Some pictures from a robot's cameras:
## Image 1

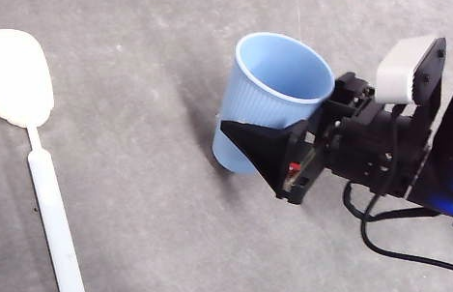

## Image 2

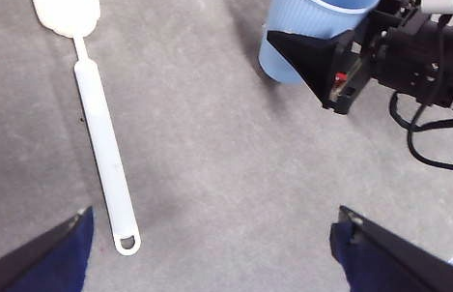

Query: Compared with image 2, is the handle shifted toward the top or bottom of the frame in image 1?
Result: bottom
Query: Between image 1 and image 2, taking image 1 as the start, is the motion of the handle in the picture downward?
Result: no
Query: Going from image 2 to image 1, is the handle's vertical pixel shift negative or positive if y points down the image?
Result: positive
